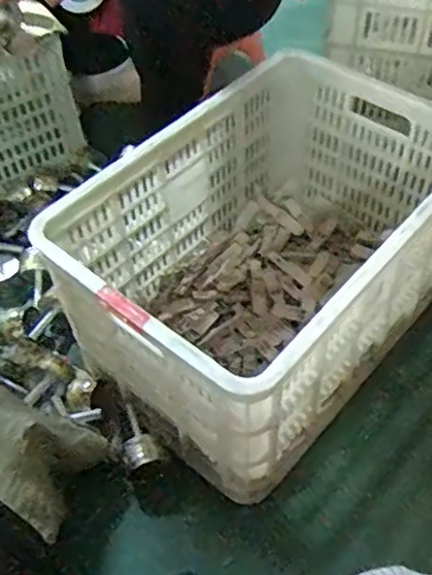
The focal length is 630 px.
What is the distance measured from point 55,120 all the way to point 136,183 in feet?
1.478

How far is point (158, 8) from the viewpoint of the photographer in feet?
3.650

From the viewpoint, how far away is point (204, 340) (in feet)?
3.145

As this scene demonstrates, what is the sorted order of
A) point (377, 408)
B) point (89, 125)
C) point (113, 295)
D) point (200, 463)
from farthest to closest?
point (89, 125) > point (377, 408) > point (200, 463) > point (113, 295)

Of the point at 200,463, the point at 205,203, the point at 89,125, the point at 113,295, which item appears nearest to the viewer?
the point at 113,295

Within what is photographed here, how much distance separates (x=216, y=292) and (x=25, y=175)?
533mm

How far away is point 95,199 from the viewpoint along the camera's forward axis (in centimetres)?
81.7

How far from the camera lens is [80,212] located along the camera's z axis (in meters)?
0.814

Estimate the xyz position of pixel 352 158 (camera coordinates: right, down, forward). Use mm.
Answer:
(224, -212, 1035)

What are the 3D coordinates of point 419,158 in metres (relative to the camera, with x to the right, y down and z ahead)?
(0.307, -0.196, 0.950)

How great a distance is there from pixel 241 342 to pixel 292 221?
281 mm

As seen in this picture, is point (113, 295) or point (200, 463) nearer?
point (113, 295)

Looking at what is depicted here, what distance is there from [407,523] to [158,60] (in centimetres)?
92.7

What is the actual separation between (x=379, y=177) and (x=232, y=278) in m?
0.289

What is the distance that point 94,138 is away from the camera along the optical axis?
130.3 centimetres

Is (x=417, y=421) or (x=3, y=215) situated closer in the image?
(x=417, y=421)

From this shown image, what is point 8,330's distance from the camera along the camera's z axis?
3.332 feet

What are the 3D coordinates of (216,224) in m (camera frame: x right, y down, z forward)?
(0.000, -0.107, 1.065)

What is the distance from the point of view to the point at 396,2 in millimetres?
1078

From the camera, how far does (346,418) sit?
878mm

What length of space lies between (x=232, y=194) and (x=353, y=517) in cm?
53.8

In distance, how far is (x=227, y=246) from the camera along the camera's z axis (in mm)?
1042
